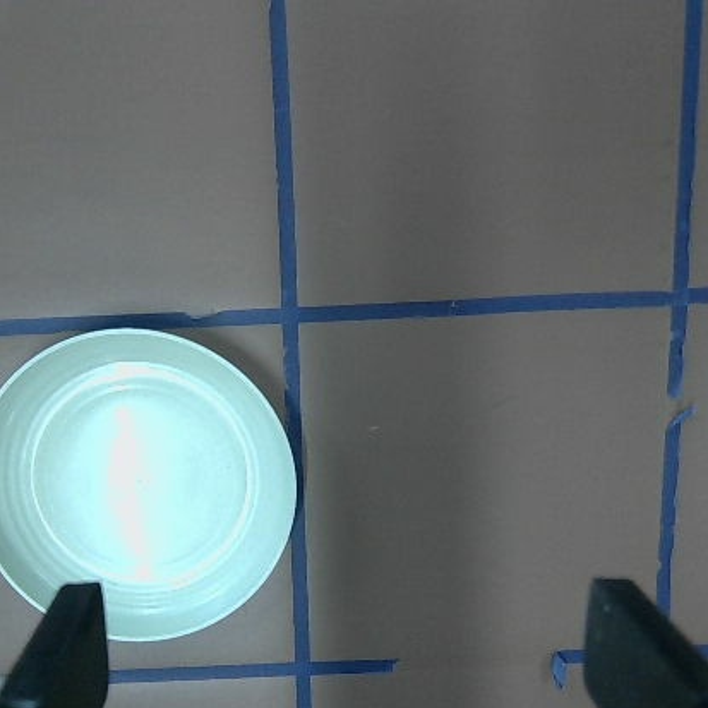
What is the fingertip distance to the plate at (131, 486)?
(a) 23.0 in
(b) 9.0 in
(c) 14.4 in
c

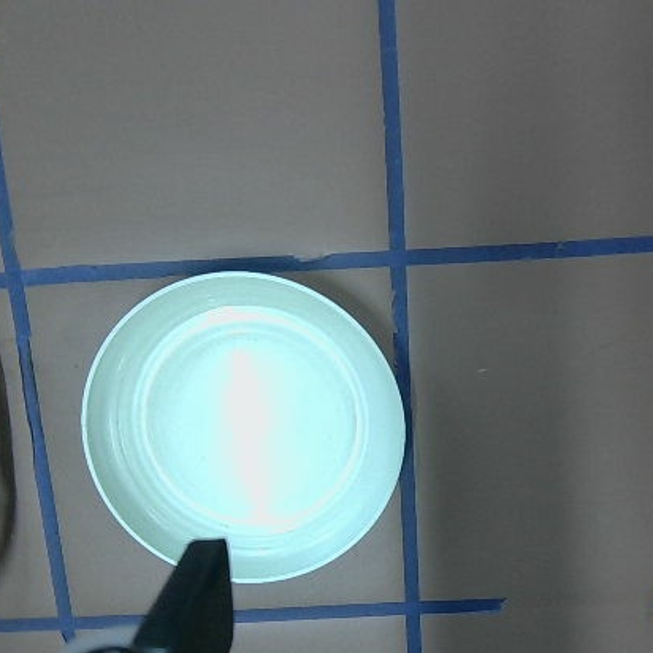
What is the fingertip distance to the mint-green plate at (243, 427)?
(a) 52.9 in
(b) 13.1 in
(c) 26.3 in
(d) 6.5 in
b

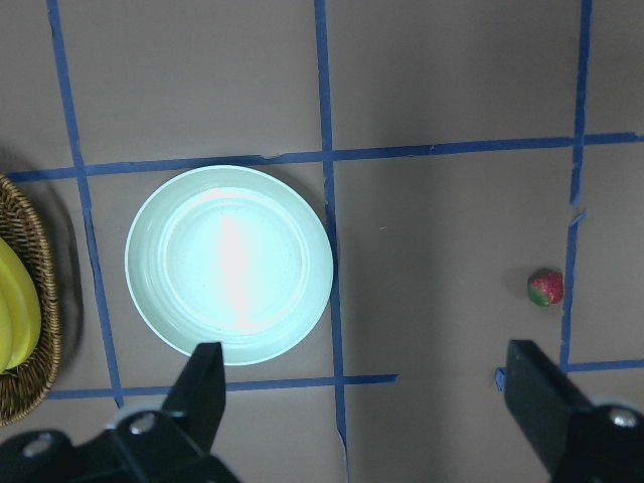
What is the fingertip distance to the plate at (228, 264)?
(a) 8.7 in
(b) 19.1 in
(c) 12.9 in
c

